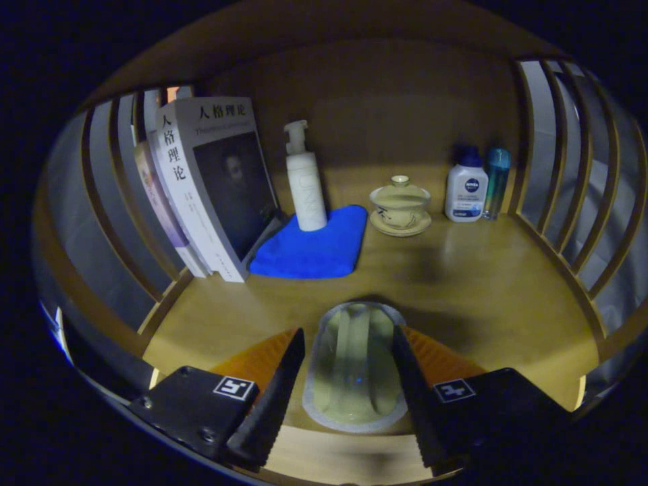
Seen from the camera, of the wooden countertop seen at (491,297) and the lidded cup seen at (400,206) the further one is the lidded cup.
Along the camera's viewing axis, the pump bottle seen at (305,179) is 11.4 inches out.
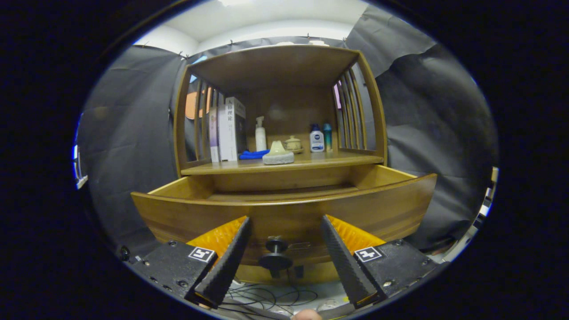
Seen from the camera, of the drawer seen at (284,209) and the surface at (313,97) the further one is the surface at (313,97).
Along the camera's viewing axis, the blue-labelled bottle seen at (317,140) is 23.8 inches out.
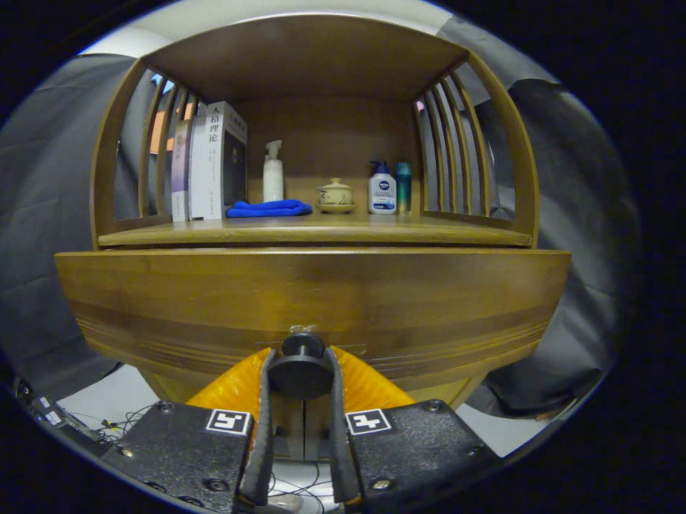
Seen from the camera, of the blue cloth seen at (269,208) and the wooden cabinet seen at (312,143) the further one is the wooden cabinet.
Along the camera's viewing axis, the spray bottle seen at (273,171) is 17.5 inches out.
